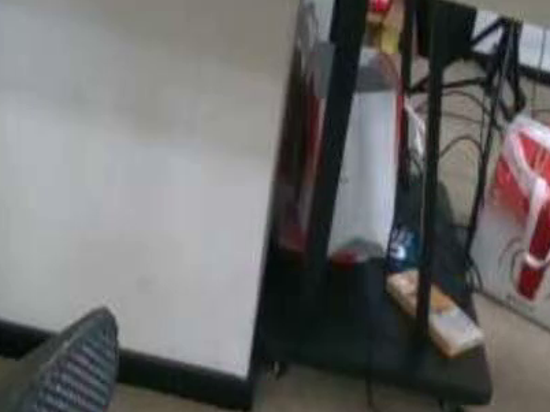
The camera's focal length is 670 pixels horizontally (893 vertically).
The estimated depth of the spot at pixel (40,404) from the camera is 9.5 centimeters.
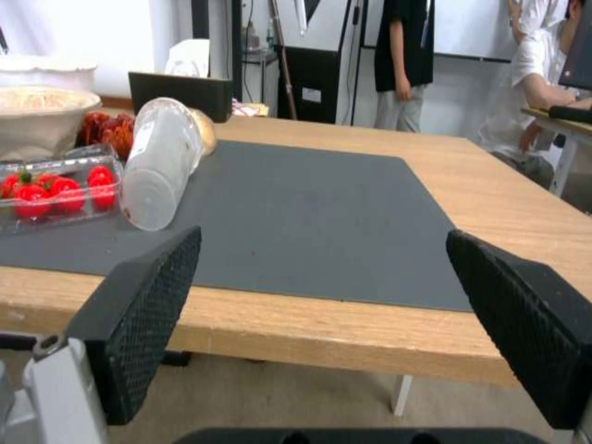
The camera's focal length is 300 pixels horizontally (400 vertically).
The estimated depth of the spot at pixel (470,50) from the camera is 231.7 centimeters.
